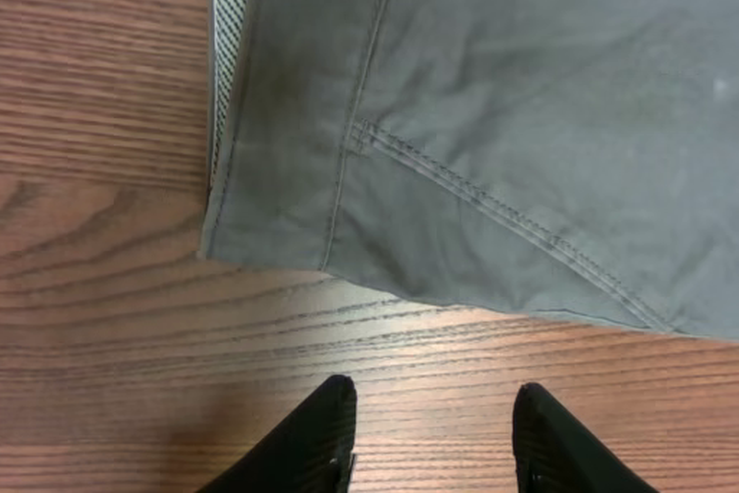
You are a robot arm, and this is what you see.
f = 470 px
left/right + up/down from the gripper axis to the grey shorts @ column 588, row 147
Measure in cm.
Move 5.7 cm to the right and 2.5 cm up.

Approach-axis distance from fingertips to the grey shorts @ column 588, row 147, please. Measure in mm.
Roughly 101 mm.

